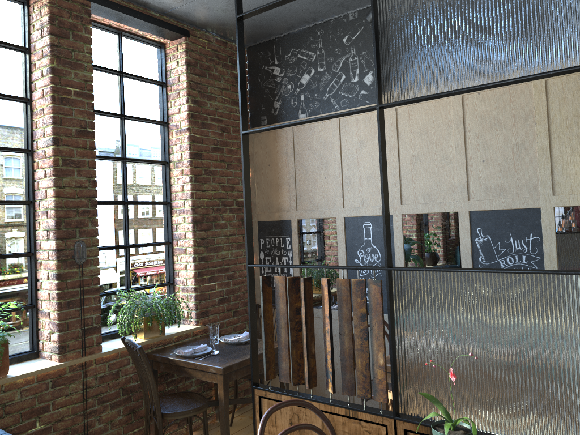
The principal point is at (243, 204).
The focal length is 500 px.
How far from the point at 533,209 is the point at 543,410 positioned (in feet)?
6.19

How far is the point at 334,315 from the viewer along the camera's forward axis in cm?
415

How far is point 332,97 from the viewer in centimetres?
419

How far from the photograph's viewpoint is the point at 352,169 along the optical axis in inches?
160

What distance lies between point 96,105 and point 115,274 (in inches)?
50.9

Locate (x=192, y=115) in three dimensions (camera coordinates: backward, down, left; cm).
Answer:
(-415, -74, 42)

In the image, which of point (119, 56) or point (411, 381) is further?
point (119, 56)

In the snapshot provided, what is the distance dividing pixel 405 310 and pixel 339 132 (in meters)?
2.35

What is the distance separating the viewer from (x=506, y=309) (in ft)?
5.82

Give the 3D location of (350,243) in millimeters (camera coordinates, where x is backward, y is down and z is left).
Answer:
(-4061, 314, -882)

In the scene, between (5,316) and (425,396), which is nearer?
(425,396)

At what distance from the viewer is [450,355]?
190 centimetres

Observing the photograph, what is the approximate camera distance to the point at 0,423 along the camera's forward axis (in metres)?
2.81

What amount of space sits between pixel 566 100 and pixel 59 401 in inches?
145

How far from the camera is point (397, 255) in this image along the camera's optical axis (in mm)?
3805

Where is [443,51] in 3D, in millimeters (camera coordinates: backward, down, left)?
(-1913, -585, -769)

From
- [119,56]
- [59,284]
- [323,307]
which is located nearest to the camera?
[323,307]

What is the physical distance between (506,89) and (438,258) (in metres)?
1.25

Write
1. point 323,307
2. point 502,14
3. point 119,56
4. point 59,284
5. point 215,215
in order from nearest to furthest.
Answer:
point 502,14 → point 323,307 → point 59,284 → point 119,56 → point 215,215

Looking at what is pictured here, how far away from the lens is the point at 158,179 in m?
4.21

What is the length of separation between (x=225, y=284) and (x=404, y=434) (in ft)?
8.22

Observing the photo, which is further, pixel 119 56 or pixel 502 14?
pixel 119 56

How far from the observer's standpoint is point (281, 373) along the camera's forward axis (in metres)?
2.36
